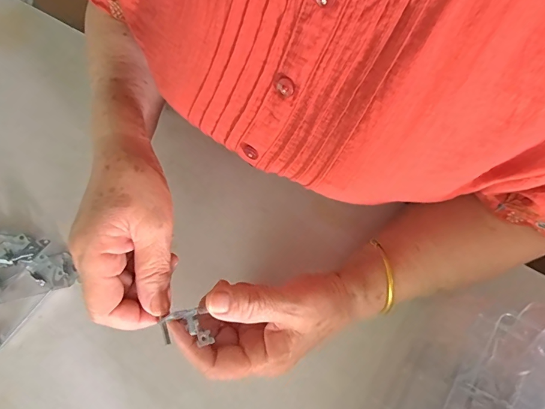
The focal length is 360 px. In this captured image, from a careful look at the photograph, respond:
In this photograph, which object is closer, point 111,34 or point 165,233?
point 165,233

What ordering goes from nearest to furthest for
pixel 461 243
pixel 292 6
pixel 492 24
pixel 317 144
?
pixel 492 24, pixel 292 6, pixel 317 144, pixel 461 243

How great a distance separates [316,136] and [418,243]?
6.09 inches

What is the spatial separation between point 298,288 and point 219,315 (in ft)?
0.202

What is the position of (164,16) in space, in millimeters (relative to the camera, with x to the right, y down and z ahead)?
(-72, -124, 235)

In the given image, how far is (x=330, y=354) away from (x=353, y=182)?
0.191 m

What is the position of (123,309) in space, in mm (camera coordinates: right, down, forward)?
(-104, 73, 249)

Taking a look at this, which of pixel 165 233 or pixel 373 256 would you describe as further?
pixel 373 256

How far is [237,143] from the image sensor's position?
27.9 centimetres

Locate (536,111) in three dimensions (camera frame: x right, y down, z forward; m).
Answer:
(0.137, -0.049, 0.198)

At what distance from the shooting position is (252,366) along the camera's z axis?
10.51 inches

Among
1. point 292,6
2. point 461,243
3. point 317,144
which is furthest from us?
point 461,243

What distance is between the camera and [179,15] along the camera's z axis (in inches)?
9.03

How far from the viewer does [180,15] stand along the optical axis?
0.229m

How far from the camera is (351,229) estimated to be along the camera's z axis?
0.376 metres

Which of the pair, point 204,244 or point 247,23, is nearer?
point 247,23

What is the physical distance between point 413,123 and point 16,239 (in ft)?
1.232

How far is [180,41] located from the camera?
0.783ft

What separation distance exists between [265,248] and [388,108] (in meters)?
0.214

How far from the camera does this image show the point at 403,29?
18.8 cm

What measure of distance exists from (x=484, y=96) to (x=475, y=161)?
4.3 centimetres

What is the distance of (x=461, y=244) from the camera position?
1.061ft

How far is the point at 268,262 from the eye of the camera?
0.377 metres
